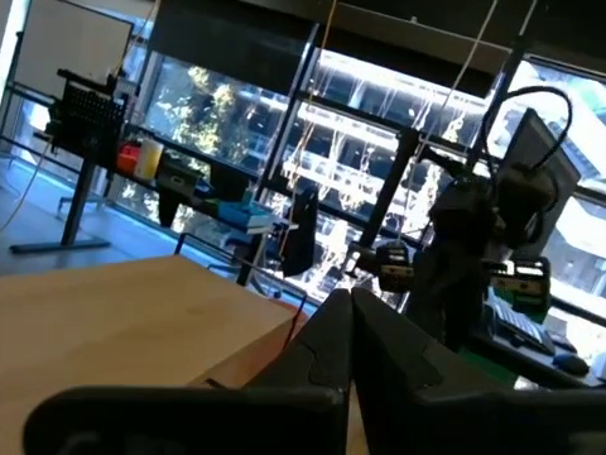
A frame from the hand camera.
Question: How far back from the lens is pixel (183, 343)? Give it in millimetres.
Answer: around 358 mm

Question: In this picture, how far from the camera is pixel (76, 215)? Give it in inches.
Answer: around 113.1 in

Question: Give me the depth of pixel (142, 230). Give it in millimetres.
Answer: around 3633 mm

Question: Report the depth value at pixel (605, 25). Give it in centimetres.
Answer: around 246.8 cm

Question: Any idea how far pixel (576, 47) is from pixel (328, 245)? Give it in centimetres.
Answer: around 211.5 cm

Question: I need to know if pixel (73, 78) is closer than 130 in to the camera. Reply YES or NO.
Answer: YES

